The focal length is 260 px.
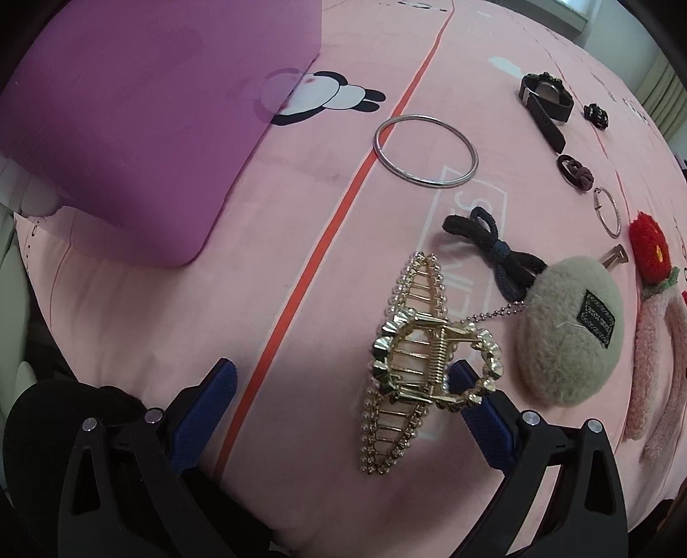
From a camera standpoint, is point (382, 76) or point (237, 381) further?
point (382, 76)

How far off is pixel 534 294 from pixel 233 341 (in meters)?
0.145

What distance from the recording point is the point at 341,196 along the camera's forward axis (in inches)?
5.60

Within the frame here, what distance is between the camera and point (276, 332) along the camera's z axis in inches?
4.71

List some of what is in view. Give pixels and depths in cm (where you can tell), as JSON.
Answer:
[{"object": "beige fuzzy keychain", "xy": [567, 335], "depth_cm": 7.8}, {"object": "small black clip", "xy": [597, 115]}, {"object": "silver bangle", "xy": [425, 150]}, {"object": "purple box", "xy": [129, 120]}, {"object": "brown hair tie", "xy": [576, 172]}, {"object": "black watch", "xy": [545, 103]}]

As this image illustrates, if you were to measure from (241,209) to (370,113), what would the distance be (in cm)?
11.9

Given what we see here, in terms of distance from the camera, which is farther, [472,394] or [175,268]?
[175,268]

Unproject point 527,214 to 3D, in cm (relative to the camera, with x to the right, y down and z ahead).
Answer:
(12.0, -4.7, 13.7)

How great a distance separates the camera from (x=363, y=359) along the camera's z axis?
11.5 centimetres

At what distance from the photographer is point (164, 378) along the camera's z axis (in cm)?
11.3

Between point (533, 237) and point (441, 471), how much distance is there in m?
0.144

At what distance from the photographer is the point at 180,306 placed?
0.126 meters

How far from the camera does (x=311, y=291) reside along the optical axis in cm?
12.5

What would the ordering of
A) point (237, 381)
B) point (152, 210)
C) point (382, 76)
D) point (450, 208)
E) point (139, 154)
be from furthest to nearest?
point (382, 76) → point (450, 208) → point (237, 381) → point (152, 210) → point (139, 154)

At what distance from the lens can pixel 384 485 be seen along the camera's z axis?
0.096 metres

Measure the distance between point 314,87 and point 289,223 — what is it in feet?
0.494

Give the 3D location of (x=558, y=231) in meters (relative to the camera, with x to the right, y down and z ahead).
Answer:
(0.147, -0.038, 0.133)

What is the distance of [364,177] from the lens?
0.146m
